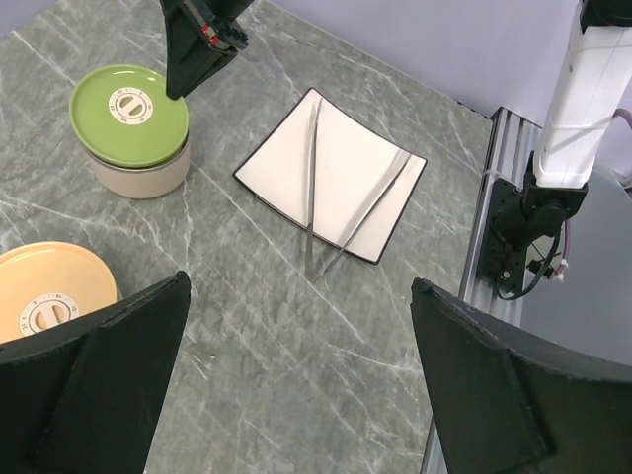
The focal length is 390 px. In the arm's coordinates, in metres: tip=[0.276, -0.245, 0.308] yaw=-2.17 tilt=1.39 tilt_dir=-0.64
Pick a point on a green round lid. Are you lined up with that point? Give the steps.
Green round lid: at (125, 120)
Where the gripper would land if lowered straight down: (238, 389)
Gap right in the image: about -0.157 m
Gap up in the image: about 0.254 m
Image right, in the arm's axes = (cos(yaw), sin(yaw)) = (cos(-2.17), sin(-2.17)) = (-0.564, -0.826)
Image up, in the arm's axes = (-sin(yaw), cos(yaw)) = (0.826, -0.564)
Move = gap right * image right + gap up * image up = -0.157 * (-0.564, -0.826) + 0.254 * (0.826, -0.564) = (0.298, -0.014) m
Target = tip + move = (0.276, -0.245) + (0.298, -0.014) = (0.574, -0.259) m
Distance to move = sqrt(0.298^2 + (-0.014)^2) = 0.298 m
Lined up (within 0.02 m)? 0.298 >= 0.02, so no
